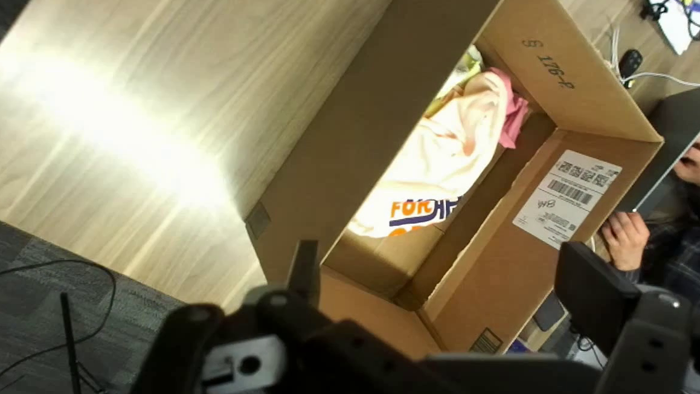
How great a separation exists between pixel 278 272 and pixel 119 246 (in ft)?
1.02

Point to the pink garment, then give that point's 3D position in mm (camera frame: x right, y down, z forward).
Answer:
(515, 119), at (282, -131, 750)

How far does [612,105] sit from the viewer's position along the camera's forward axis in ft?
1.95

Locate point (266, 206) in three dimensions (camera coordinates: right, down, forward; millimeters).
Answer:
(-123, 14, 650)

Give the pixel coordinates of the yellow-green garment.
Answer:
(466,71)

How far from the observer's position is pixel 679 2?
33.79 inches

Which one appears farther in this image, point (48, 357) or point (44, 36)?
point (48, 357)

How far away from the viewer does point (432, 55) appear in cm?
46.3

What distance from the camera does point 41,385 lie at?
1.45 meters

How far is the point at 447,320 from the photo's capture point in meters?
0.70

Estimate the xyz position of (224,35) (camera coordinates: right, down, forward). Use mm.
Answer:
(-168, -218, 599)

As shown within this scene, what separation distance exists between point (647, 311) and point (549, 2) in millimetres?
483

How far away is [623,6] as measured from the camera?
32.63 inches

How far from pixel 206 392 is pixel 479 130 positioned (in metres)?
0.64

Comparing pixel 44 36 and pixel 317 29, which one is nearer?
pixel 44 36

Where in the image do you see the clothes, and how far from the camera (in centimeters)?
(450, 150), 69.7 centimeters

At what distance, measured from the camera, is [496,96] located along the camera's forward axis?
2.138 feet

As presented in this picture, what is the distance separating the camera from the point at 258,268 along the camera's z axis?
0.75 meters

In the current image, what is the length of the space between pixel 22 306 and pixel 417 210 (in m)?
1.28

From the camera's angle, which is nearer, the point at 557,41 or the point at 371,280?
the point at 557,41
